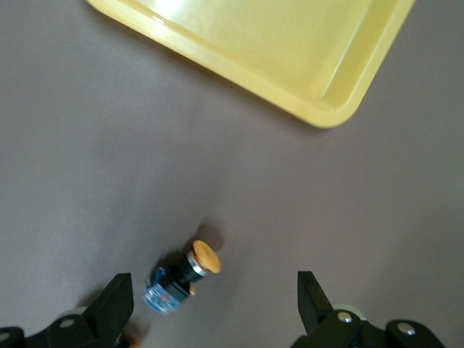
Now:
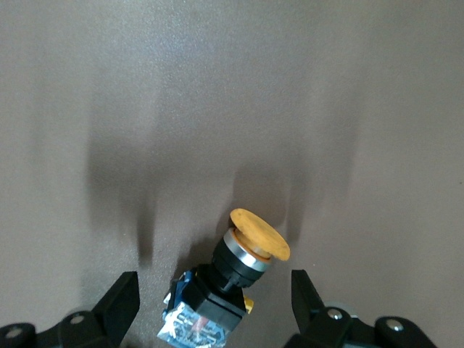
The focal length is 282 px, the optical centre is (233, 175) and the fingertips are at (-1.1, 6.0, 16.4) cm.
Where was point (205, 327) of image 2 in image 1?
[167, 298]
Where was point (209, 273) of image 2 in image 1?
[176, 272]
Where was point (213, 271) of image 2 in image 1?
[178, 271]
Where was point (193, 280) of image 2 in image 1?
[166, 274]
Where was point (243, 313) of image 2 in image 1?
[188, 294]
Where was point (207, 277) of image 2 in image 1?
[174, 273]
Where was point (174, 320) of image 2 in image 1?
[151, 292]
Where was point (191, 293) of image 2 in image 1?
[163, 280]
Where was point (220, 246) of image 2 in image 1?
[184, 258]
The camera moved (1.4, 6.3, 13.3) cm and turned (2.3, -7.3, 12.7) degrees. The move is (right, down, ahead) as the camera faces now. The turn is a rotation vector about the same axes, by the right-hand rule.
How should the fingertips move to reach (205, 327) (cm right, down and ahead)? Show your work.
Match in image 1: (167, 298)
Lens distortion: small
Corrected for the turn = (167, 298) rotated by (-2.3, 7.3, -12.7) degrees = (233, 317)
Disparity in x = 233 − 205 = 28 px
Pixels from centre = 233 − 233 = 0 px
Depth = (focal length × move right − pixels from centre × move ahead) / disparity = (282 × 1.4 − 0 × 13.3) / 28 = (394.8 − 0) / 28 = 394.8 / 28 = 14.1 cm
Right of the camera = (x − centre x) × depth / focal length = (205 − 233) × 14.1 / 282 = -1.4 cm
Down from the camera = (y − centre y) × depth / focal length = (327 − 175) × 14.1 / 282 = 7.6 cm
From the fingertips = (right, down, depth) − fingertips = (-1.4, 7.6, 14.1) − (-1.1, 6.0, 16.4) = (-0.3, 1.6, -2.3) cm
Between the fingers? maybe
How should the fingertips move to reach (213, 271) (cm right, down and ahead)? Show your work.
Match in image 1: (178, 271)
Lens distortion: small
Corrected for the turn = (178, 271) rotated by (-2.3, 7.3, -12.7) degrees = (237, 288)
Disparity in x = 237 − 213 = 24 px
Pixels from centre = 237 − 233 = 4 px
Depth = (focal length × move right − pixels from centre × move ahead) / disparity = (282 × 1.4 − 4 × 13.3) / 24 = (394.8 − 53.2) / 24 = 341.6 / 24 = 14.2 cm
Right of the camera = (x − centre x) × depth / focal length = (213 − 233) × 14.2 / 282 = -1.0 cm
Down from the camera = (y − centre y) × depth / focal length = (271 − 175) × 14.2 / 282 = 4.8 cm
From the fingertips = (right, down, depth) − fingertips = (-1.0, 4.8, 14.2) − (-1.1, 6.0, 16.4) = (0.1, -1.2, -2.2) cm
Between the fingers? maybe
